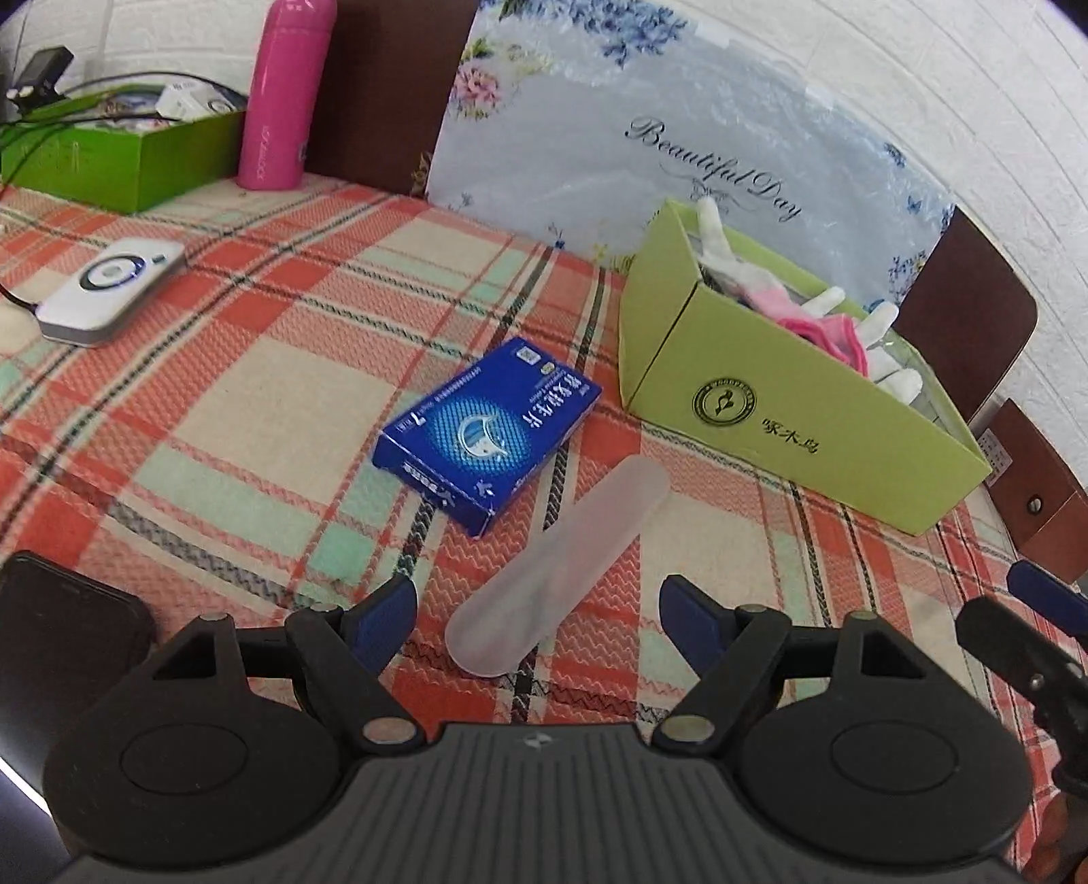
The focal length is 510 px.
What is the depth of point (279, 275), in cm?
25.9
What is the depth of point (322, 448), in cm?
19.2
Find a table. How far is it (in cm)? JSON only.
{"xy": [225, 409], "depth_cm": 18.5}
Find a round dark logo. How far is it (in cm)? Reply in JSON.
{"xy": [724, 402], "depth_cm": 26.0}
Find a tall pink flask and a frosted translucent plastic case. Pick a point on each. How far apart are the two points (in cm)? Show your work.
Tall pink flask: pixel (286, 96), depth ≈ 30.3 cm
Frosted translucent plastic case: pixel (555, 579), depth ≈ 19.1 cm
Offset in the image plane ≈ 41.3 cm
Depth offset = 30.3 - 19.1 = 11.2 cm
Distance = √(offset in the image plane² + depth offset²) = √(41.3² + 11.2²) = 42.8 cm
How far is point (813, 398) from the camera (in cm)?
24.7
